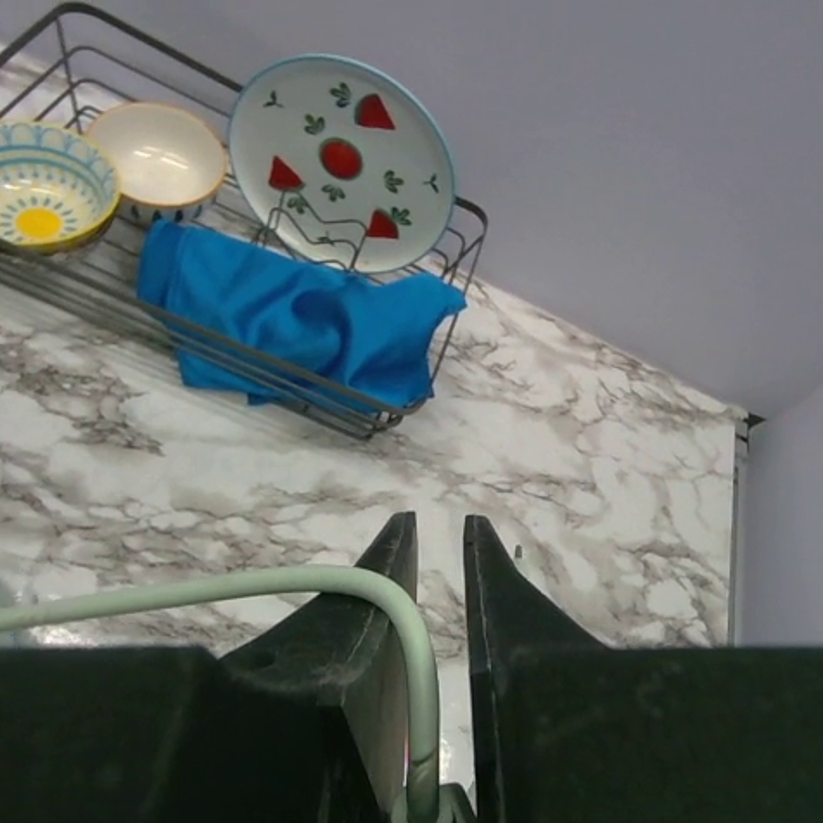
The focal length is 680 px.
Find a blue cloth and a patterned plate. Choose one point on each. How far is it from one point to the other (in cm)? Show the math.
Blue cloth: at (360, 332), depth ~ 51.6 cm
Patterned plate: at (332, 146), depth ~ 58.8 cm
Difference in the image plane ~ 17.6 cm
Depth difference = 58.8 - 51.6 = 7.2 cm
Straight-line distance = sqrt(difference in the image plane**2 + depth difference**2) = sqrt(17.6**2 + 7.2**2) = 19.0 cm
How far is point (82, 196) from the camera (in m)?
0.54
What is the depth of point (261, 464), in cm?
57.1
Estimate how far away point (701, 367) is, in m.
0.80
